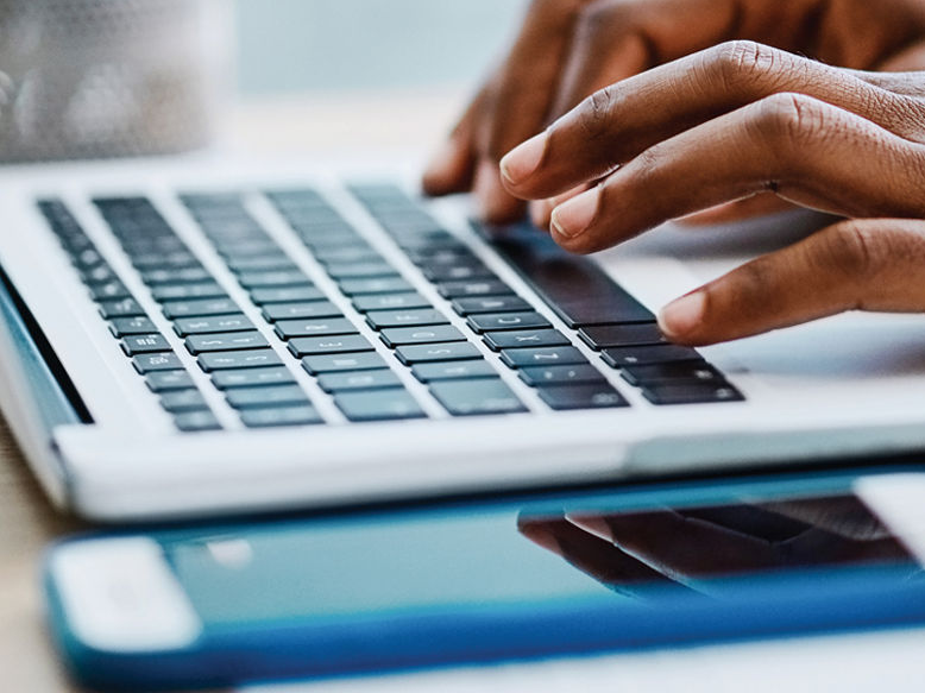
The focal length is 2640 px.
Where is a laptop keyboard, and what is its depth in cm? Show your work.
Location: (364, 313)
Edges: (83, 281), (742, 396)
Span in the image = √((742 − 83)² + (396 − 281)²) = 669 px
Physical span ≈ 11.6 cm
Distance from the camera = focal length × physical span / span in the image = 2640 × 11.6 / 669 = 45.8 cm
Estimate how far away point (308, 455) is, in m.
0.386
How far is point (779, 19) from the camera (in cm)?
59.4
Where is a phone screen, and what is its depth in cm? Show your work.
Location: (522, 558)
Edges: (183, 577), (893, 539)
Span in the image = √((893 − 183)² + (577 − 539)²) = 711 px
Physical span ≈ 9.9 cm
Distance from the camera = focal length × physical span / span in the image = 2640 × 9.9 / 711 = 36.8 cm
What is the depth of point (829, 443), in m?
0.400
